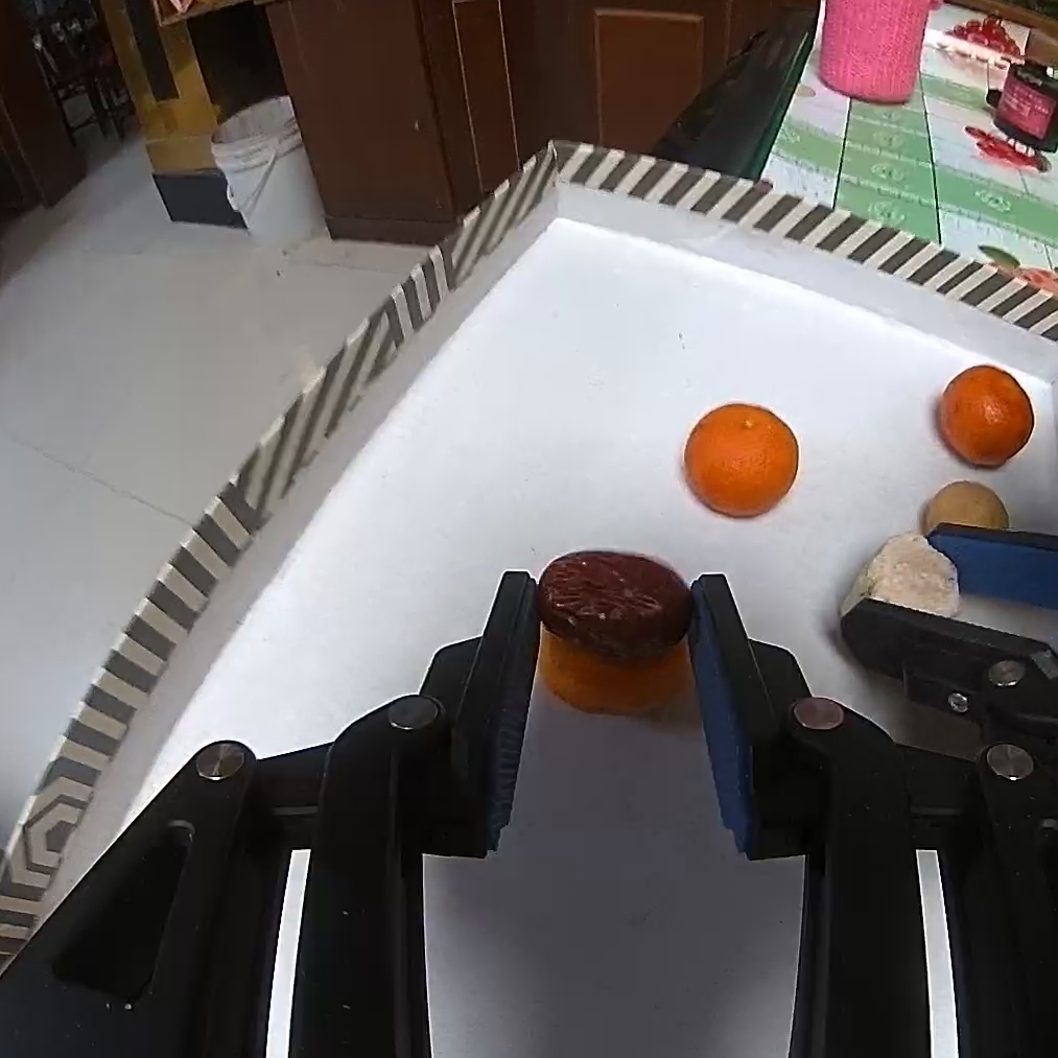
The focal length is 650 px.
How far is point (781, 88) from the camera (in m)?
0.390
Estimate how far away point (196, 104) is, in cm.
139.4
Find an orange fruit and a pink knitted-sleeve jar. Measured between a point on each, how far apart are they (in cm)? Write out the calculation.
Orange fruit: pixel (743, 450), depth: about 16.3 cm
Pink knitted-sleeve jar: pixel (876, 17), depth: about 34.4 cm
Offset in the image plane: about 32.9 cm
Depth offset = 34.4 - 16.3 = 18.1 cm
Distance = sqrt(offset in the image plane^2 + depth offset^2) = sqrt(32.9^2 + 18.1^2) = 37.6 cm
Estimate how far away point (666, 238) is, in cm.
24.6
